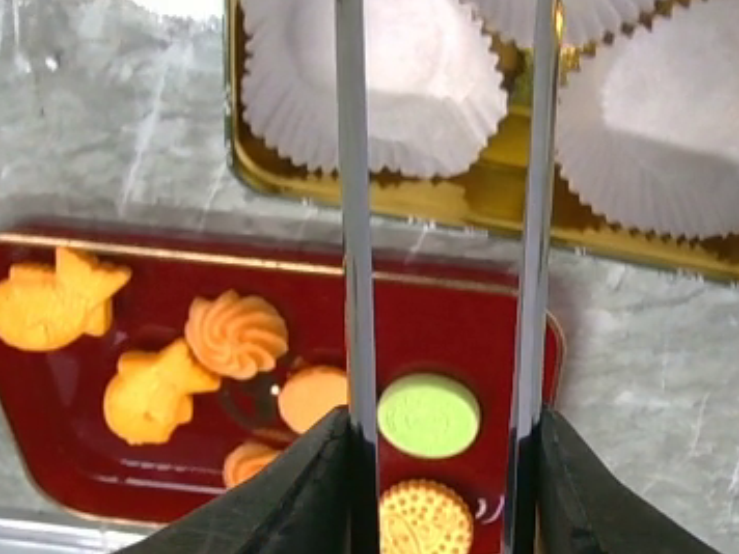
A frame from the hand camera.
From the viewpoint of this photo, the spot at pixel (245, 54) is 24 cm away.
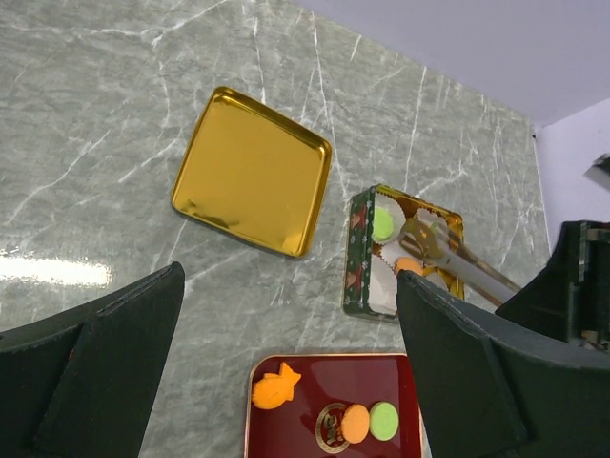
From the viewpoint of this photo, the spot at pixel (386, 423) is 47 cm away.
